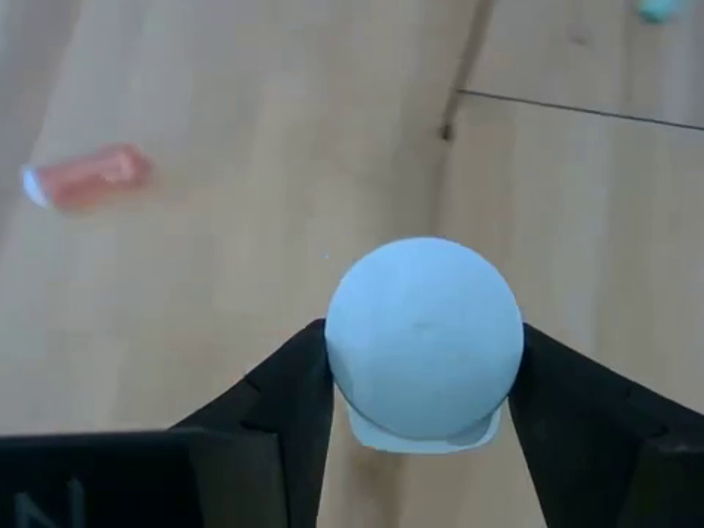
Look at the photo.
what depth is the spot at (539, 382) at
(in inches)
It's roughly 3.3 in from the lens.
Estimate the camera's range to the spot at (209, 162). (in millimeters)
Roughly 316 mm.
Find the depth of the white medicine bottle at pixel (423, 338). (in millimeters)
Its depth is about 90 mm.
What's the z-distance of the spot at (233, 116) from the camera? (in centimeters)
It's roughly 32.1 cm from the lens.
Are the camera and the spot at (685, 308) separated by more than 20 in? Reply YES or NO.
NO
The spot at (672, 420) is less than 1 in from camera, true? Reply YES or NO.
NO
